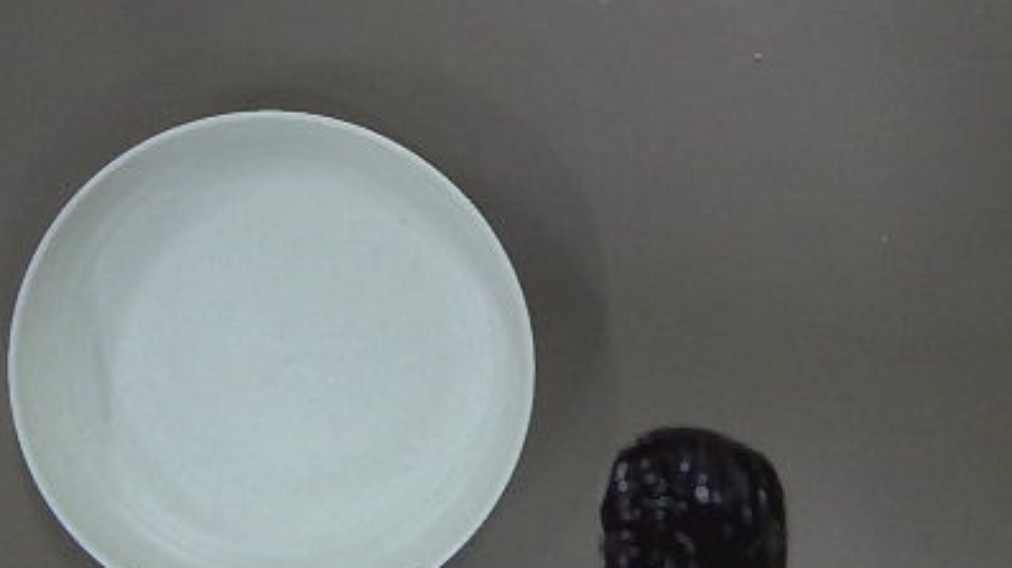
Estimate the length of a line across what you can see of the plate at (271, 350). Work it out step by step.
True size ≈ 19.8 cm
Edges: (8, 369), (531, 369)
Apparent size = 531 − 8 = 523 px
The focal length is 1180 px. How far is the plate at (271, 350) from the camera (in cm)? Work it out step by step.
Distance = focal length × true size / apparent size = 1180 × 19.8 / 523 = 44.7 cm
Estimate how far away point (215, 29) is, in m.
0.471
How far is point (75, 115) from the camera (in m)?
0.469
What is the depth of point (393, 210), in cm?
46.9
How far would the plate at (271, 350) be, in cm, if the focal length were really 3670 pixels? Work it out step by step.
Distance = focal length × true size / apparent size = 3670 × 19.8 / 523 = 138.9 cm
